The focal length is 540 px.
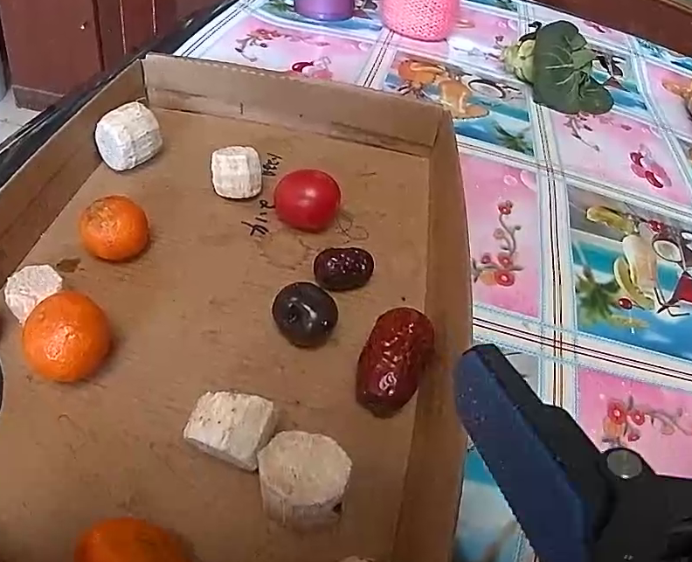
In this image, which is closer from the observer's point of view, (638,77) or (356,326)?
(356,326)

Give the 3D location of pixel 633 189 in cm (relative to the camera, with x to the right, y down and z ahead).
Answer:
(22.1, -5.8, 36.2)

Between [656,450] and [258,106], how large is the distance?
30.9cm

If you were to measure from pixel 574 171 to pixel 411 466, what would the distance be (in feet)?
0.856

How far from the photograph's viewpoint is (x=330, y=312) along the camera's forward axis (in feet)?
0.727

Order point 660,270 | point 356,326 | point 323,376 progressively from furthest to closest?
point 660,270 → point 356,326 → point 323,376

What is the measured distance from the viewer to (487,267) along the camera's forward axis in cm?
28.6

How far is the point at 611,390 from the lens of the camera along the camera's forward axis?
0.240 m

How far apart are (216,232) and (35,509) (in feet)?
0.524

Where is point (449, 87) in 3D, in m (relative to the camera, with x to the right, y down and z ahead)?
(0.091, -0.156, 0.425)

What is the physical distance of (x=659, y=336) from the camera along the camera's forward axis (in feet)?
0.882

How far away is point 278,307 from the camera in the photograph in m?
0.220

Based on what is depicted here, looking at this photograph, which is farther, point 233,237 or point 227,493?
point 233,237

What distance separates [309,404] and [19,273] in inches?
5.39

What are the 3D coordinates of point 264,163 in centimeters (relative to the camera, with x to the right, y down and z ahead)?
(-4.8, -7.0, 31.0)

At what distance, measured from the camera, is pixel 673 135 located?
0.447m

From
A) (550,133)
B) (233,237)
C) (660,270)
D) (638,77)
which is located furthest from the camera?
(638,77)

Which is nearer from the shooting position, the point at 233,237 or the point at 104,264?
the point at 104,264

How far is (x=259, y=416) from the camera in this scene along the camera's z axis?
17.5 centimetres

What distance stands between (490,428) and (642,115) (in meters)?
0.487

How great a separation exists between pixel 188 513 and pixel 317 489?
0.048 m

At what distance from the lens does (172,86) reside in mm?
327

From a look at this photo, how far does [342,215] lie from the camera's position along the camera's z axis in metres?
0.289
